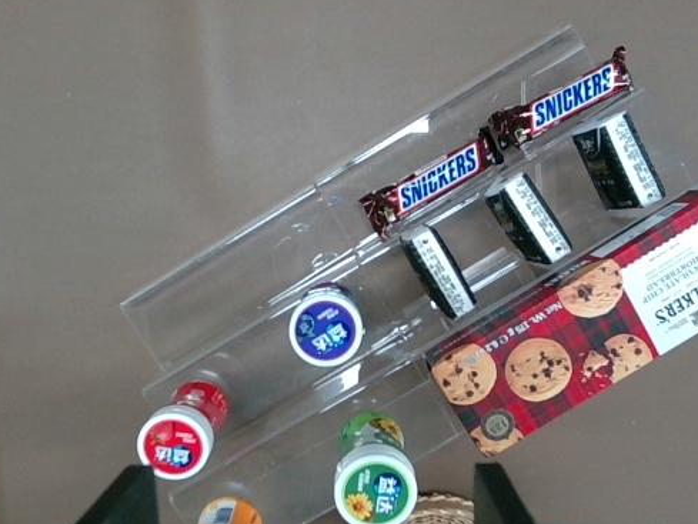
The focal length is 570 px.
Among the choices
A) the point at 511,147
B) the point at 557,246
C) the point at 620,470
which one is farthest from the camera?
the point at 620,470

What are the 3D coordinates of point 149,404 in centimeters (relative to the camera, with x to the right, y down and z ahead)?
(-20.4, 14.7, 58.1)

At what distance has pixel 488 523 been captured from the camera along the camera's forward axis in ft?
0.40

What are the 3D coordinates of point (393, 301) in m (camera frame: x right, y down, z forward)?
(0.046, 0.041, 0.586)

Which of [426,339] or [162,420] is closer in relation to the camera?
[162,420]

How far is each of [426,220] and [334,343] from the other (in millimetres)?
123

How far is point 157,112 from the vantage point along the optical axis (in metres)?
0.57

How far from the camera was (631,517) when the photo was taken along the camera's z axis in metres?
0.61

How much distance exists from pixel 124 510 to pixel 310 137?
0.48 m

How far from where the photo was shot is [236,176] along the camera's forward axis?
1.875 feet

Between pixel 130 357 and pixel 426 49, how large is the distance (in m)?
0.43

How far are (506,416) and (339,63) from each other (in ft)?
1.19

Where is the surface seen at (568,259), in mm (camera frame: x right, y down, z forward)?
(166, -2, 427)

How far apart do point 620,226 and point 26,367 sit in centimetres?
60.4

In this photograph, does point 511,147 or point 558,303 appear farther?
point 511,147

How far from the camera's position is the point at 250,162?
1.872ft

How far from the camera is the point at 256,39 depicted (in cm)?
56.1

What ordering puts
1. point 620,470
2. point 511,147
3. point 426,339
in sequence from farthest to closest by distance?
point 620,470, point 426,339, point 511,147

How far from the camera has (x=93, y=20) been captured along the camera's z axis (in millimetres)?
557

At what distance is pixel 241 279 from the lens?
0.58 meters

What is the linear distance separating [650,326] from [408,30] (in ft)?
1.15

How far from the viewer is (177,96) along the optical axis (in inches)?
22.25
